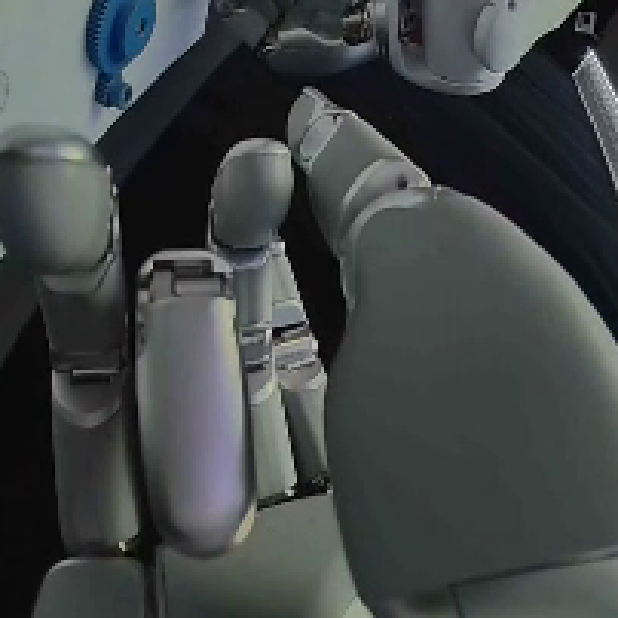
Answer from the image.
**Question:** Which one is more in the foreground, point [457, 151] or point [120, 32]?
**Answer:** Point [120, 32]

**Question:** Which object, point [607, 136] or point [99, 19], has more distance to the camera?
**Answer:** Point [607, 136]

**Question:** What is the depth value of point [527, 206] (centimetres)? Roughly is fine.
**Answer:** Approx. 133 cm

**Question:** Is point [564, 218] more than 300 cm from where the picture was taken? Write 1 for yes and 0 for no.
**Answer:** 0

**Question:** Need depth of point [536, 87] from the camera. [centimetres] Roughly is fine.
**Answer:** Approx. 192 cm

